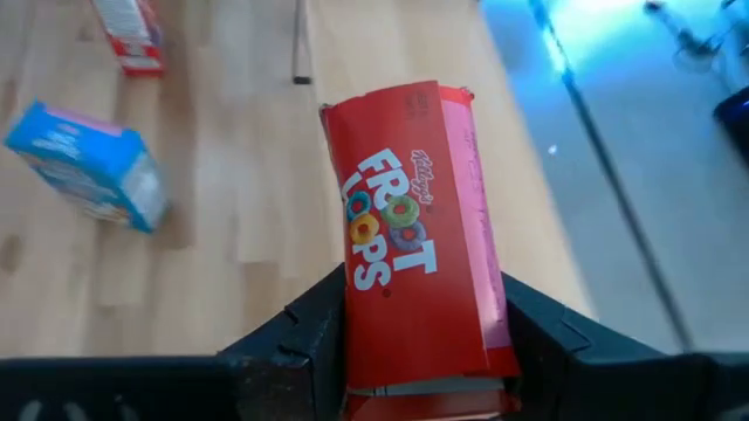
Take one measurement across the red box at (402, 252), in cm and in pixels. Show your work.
True span ~ 3.0 cm
Endpoints: (345, 258), (492, 245)
Span in the image = sqrt((492 - 345)**2 + (258 - 245)**2) = 148 px
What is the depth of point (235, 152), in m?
0.44
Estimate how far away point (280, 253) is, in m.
0.41
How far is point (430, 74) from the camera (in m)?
0.36
